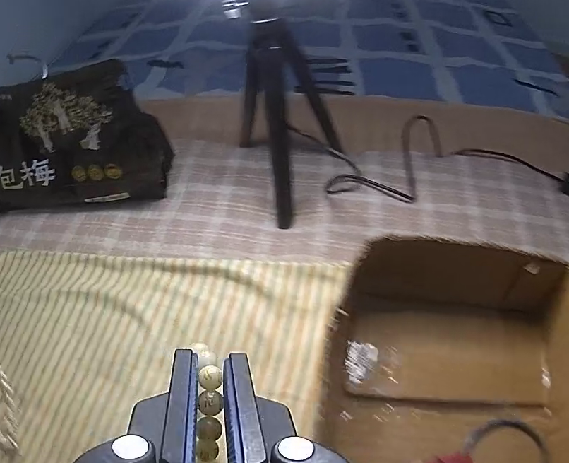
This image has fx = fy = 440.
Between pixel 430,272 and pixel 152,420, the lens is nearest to pixel 152,420.
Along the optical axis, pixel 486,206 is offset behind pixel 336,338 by fourteen centimetres.
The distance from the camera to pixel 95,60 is seventy-three centimetres.
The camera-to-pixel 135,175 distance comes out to thirty-nine centimetres.
